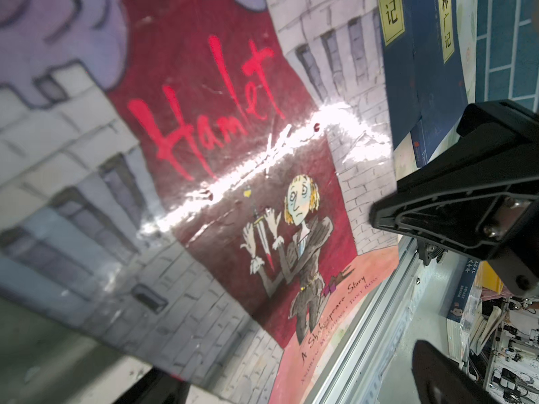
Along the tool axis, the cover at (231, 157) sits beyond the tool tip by 0.007 metres.
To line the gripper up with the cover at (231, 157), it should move 0.020 metres left and 0.073 metres up.
